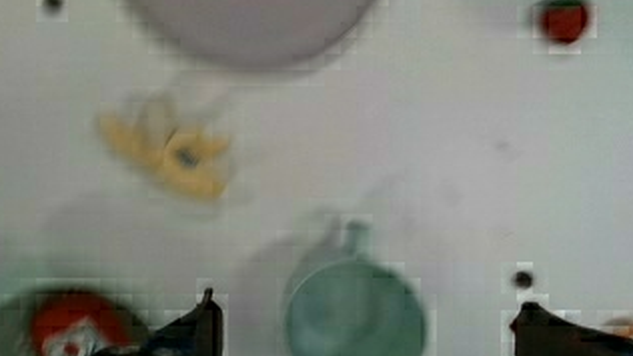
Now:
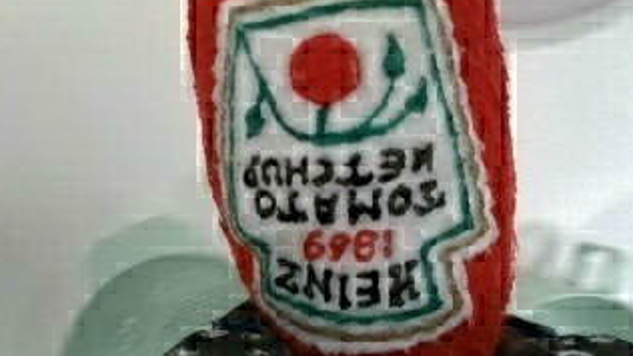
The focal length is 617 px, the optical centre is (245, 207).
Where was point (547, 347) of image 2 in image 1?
on the gripper
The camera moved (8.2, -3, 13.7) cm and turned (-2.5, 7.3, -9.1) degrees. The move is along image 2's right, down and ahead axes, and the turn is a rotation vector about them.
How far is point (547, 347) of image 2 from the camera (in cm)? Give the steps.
Match in image 1: it moves with the camera, so can't triangulate
Estimated depth ≈ 12.8 cm
